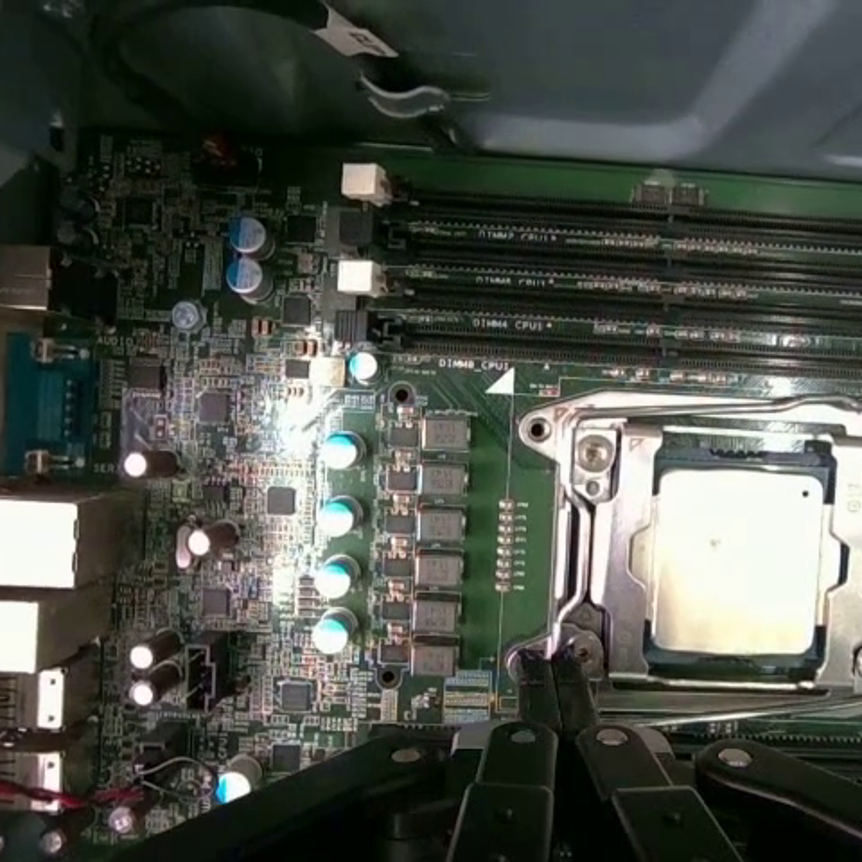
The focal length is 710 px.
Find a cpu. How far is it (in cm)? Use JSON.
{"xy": [737, 559], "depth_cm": 16.5}
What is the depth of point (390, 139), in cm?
16.5
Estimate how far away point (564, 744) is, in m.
0.12
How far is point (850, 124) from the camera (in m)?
0.14
